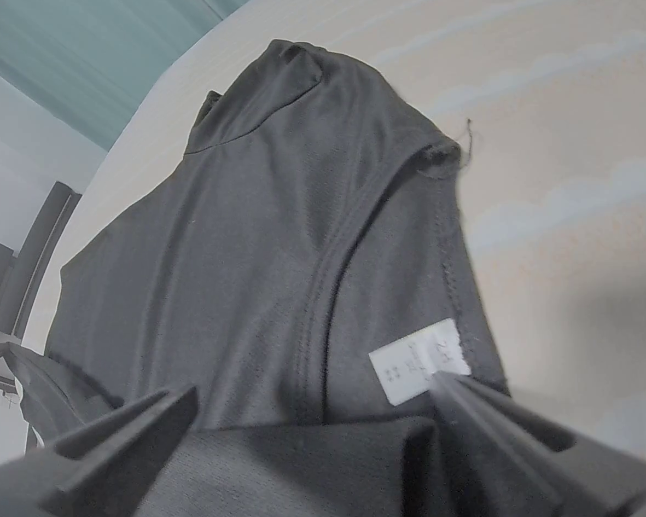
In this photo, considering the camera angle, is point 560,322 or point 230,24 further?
point 230,24

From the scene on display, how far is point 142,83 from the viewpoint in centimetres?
147.5

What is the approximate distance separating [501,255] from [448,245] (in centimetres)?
2.0

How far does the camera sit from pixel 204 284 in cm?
16.5

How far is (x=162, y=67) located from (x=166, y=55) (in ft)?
0.320

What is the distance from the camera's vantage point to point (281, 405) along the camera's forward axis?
105mm

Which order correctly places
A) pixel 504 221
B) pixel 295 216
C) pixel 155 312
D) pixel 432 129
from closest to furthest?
pixel 504 221, pixel 432 129, pixel 295 216, pixel 155 312

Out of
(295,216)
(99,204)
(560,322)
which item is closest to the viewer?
(560,322)

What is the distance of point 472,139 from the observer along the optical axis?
0.379ft

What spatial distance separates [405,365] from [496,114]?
0.388 ft

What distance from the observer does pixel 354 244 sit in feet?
0.392

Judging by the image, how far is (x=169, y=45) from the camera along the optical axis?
1.239m

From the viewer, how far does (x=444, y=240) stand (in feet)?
0.338

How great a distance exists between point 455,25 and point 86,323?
457 millimetres

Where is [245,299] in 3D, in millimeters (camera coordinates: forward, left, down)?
(141, 39, 21)

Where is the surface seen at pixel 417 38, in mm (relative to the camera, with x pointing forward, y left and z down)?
(166, -71, -157)

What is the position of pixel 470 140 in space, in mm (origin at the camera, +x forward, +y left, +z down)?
(115, -68, -53)

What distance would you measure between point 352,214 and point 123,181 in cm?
52.8

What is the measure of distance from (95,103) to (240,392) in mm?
2553

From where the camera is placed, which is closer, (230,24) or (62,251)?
(62,251)

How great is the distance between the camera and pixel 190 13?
108.2cm

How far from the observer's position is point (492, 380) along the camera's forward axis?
78 millimetres

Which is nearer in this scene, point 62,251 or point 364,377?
point 364,377
